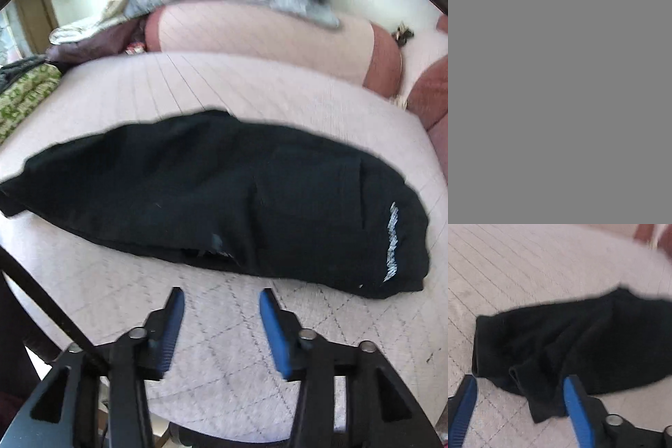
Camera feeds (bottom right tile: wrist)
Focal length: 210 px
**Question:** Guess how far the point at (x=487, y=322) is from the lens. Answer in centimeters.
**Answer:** Depth: 24.5 centimeters.

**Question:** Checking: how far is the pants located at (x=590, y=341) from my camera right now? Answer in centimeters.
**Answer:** Somewhere near 27.9 centimeters.

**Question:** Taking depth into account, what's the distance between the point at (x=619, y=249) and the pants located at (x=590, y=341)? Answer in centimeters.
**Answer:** It's about 45.5 centimeters.

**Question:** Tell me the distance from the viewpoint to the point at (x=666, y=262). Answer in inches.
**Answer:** The camera is 29.2 inches from the point at (x=666, y=262).

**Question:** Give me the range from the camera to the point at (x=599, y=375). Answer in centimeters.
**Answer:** I'd estimate 27.3 centimeters.

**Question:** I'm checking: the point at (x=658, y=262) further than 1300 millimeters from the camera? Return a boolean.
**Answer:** False

